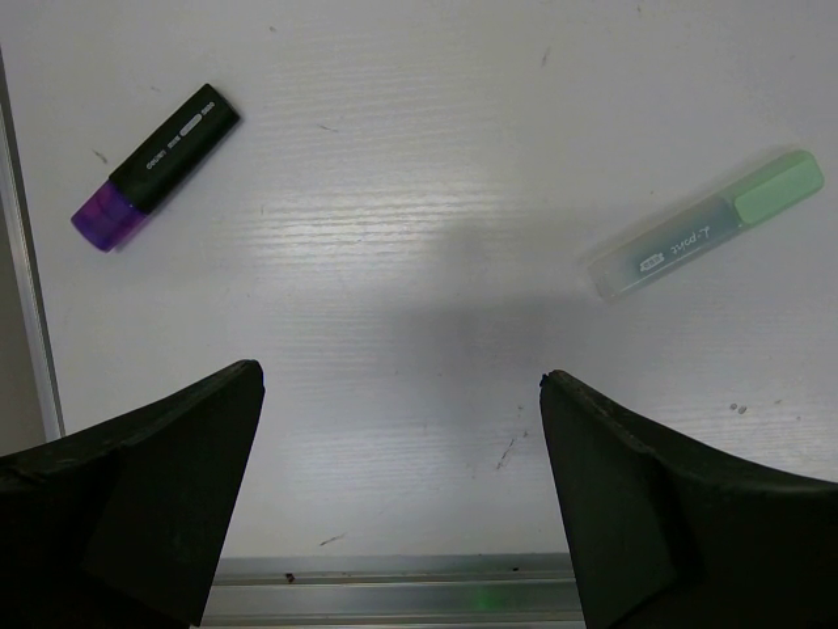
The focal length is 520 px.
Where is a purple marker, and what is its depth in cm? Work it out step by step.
Location: (138, 186)
Endpoints: (88, 238), (223, 97)
Size in the image = √((223 - 88)² + (238 - 97)²) = 195 px
Physical size ≈ 10.4 cm
Depth = focal length × physical size / size in the image = 520 × 10.4 / 195 = 27.7 cm
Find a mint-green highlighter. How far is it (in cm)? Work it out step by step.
Location: (783, 182)
Endpoints: (695, 205), (717, 245)
Size in the image = √((717 - 695)² + (245 - 205)²) = 46 px
Physical size ≈ 2.3 cm
Depth = focal length × physical size / size in the image = 520 × 2.3 / 46 = 26.0 cm
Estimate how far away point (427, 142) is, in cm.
26.7
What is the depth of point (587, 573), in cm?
10.7
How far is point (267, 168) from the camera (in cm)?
27.5
